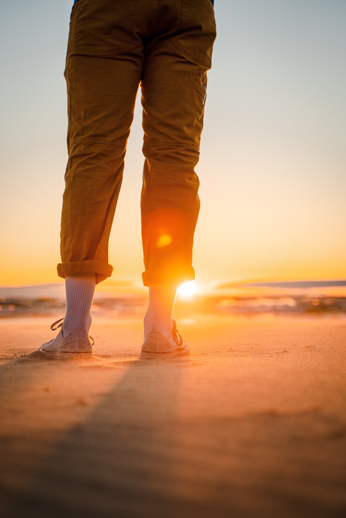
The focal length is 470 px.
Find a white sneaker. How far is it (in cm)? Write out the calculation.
Pixel: (68, 345)
Edge pixels: (40, 347), (93, 343)
Size in pixels = √((93 - 40)² + (347 - 343)²) = 53 px
Physical size ≈ 14.0 cm
Depth = focal length × physical size / size in pixels = 470 × 14.0 / 53 = 124.2 cm
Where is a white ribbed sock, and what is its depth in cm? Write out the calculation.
Pixel: (79, 302)
Edge pixels: (72, 332), (83, 273)
Size in pixels = √((83 - 72)² + (332 - 273)²) = 60 px
Physical size ≈ 16.1 cm
Depth = focal length × physical size / size in pixels = 470 × 16.1 / 60 = 126.1 cm
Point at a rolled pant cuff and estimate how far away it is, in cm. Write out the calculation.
Pixel: (85, 269)
Edge pixels: (56, 268), (112, 270)
Size in pixels = √((112 - 56)² + (270 - 268)²) = 56 px
Physical size ≈ 15.0 cm
Depth = focal length × physical size / size in pixels = 470 × 15.0 / 56 = 125.9 cm
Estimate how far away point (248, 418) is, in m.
0.754
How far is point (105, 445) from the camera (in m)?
0.699
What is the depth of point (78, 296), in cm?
126.3
